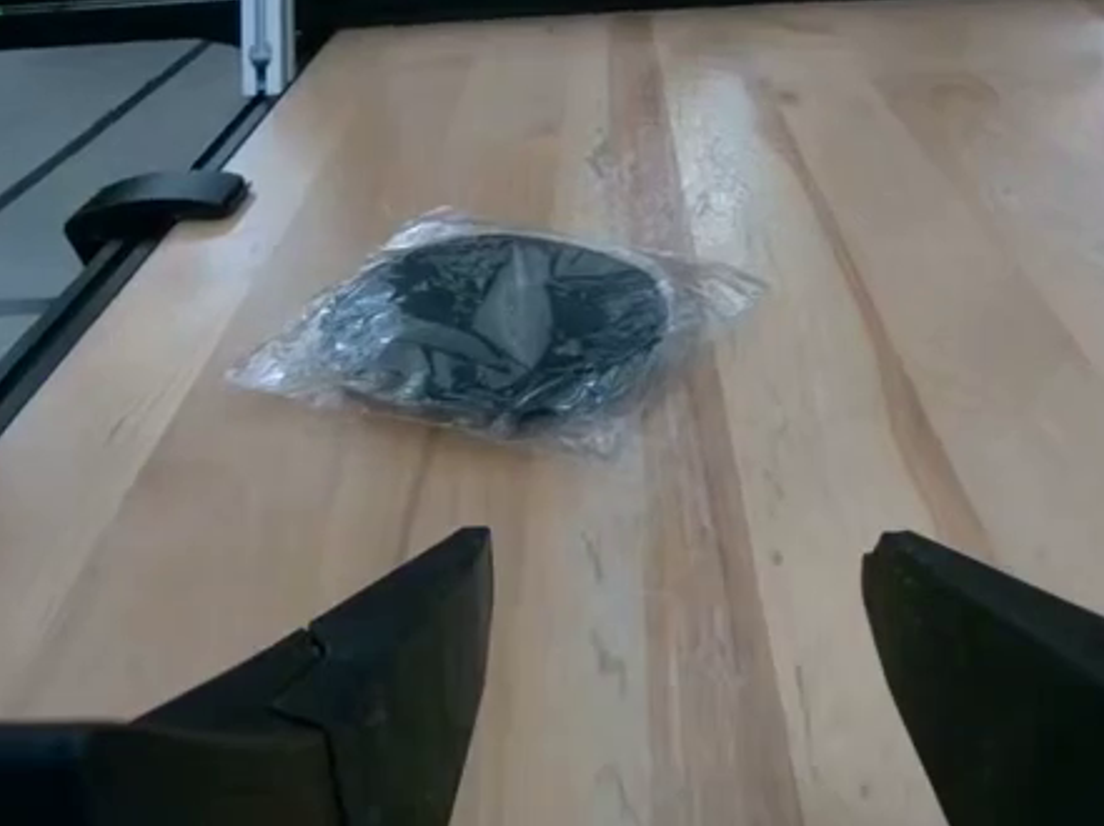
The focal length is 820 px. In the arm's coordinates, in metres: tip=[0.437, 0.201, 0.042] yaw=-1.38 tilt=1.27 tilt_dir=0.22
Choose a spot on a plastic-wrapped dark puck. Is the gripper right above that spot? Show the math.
Plastic-wrapped dark puck: at (496, 329)
Where the gripper would land: (684, 729)
Gap right in the picture ~ -0.038 m
Gap up in the picture ~ 0.103 m
Picture right, in the arm's axes = (cos(yaw), sin(yaw)) = (cos(-1.38), sin(-1.38)) = (0.190, -0.982)
Picture up, in the arm's axes = (-sin(yaw), cos(yaw)) = (0.982, 0.190)
Move = gap right * picture right + gap up * picture up = -0.038 * (0.190, -0.982) + 0.103 * (0.982, 0.190) = (0.094, 0.057) m
Goal = tip + move = (0.437, 0.201) + (0.094, 0.057) = (0.531, 0.258) m
Length of the move = sqrt(0.094**2 + 0.057**2) = 0.110 m
Lined up (within 0.02 m)? 0.110 >= 0.02, so no
